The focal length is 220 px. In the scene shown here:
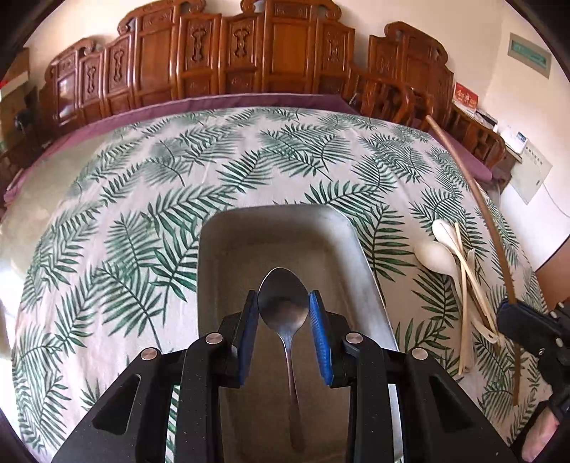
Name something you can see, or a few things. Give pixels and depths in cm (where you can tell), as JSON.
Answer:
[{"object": "grey metal tray", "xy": [347, 254], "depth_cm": 18.4}, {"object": "chopstick", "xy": [481, 207]}, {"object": "palm-leaf cloth", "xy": [143, 214], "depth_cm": 23.3}, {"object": "metal spoon", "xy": [283, 306], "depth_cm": 11.9}]

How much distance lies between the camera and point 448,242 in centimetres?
22.9

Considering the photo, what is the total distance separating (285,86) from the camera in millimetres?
925

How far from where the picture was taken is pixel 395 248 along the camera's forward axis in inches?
9.31

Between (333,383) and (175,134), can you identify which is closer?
(333,383)

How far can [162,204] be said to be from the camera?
246 millimetres

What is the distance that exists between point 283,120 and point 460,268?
0.430m

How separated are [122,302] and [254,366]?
14.1cm

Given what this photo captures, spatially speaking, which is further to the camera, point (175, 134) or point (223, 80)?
point (223, 80)

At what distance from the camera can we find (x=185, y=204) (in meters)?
0.249

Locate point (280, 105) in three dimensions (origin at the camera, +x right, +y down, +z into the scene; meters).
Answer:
(-0.016, -0.565, 0.781)

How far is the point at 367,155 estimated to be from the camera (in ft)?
1.201

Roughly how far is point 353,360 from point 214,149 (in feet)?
1.170

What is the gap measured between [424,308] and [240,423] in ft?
0.674

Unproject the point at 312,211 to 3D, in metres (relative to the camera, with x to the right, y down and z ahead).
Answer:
(0.024, -0.027, 0.187)

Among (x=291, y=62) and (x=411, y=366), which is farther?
(x=291, y=62)

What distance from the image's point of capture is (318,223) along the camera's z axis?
0.641ft

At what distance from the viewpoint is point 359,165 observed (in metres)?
0.339
